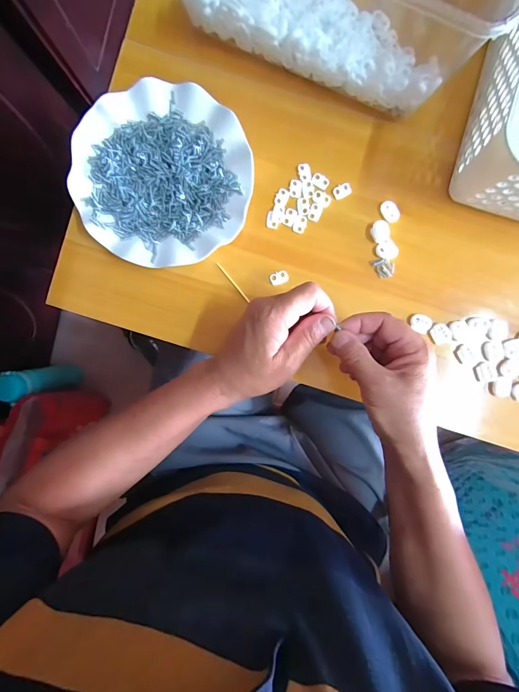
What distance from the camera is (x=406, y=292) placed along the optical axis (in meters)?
0.369

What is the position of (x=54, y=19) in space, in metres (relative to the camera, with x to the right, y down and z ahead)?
(-0.336, -0.534, 0.548)

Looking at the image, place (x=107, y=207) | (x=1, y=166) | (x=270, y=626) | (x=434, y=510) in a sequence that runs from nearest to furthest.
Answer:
(x=270, y=626) → (x=434, y=510) → (x=107, y=207) → (x=1, y=166)

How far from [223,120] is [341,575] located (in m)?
0.447

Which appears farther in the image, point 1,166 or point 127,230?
point 1,166

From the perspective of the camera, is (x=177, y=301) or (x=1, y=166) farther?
(x=1, y=166)

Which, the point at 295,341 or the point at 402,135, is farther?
the point at 402,135

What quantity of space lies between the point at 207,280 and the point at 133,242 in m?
0.085

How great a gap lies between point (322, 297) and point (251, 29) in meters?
0.266

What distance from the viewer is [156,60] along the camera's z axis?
0.366 m

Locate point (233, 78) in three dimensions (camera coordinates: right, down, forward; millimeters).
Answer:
(-29, -302, 379)

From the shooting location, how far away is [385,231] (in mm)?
359

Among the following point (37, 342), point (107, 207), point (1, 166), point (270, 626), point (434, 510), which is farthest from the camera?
point (37, 342)

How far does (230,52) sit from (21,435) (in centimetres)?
76.6

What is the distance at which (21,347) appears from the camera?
73.4 centimetres

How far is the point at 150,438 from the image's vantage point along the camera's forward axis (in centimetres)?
30.1

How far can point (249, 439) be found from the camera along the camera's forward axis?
1.461ft

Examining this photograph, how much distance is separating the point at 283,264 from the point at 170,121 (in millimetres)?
188

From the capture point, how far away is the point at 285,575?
269mm

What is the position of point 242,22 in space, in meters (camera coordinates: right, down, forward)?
(-0.016, -0.301, 0.312)

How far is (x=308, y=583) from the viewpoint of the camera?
26.7 cm

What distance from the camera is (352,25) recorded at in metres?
0.334

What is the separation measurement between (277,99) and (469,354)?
0.353m
